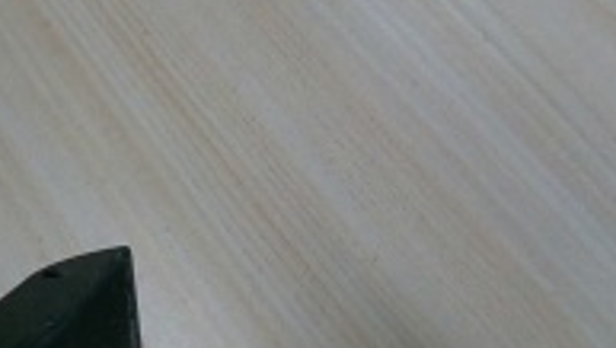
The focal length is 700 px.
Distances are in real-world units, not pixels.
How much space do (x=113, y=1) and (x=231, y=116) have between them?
0.166ft

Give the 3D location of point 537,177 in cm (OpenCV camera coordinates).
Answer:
(5.7, 0.1, 16.6)

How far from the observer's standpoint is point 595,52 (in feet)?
0.574

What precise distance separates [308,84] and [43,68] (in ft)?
0.240

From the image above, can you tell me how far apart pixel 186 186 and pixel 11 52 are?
0.217 feet

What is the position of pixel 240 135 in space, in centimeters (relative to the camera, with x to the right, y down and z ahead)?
(-1.7, -0.9, 18.3)

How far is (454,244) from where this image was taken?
0.537 feet

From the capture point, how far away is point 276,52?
0.190 m

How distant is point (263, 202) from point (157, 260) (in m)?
0.029

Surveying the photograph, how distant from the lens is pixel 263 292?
168 millimetres

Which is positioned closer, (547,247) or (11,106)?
(547,247)

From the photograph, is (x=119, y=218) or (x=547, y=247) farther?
(x=119, y=218)

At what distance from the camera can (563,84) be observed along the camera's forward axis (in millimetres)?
173

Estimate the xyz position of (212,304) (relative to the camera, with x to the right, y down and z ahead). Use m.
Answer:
(-0.023, 0.032, 0.169)

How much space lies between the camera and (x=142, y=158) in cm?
18.5

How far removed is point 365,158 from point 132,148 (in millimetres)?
61

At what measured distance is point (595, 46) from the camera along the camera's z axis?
176 millimetres

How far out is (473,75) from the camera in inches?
7.02

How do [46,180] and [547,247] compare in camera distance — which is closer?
[547,247]

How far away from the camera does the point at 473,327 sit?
0.156m
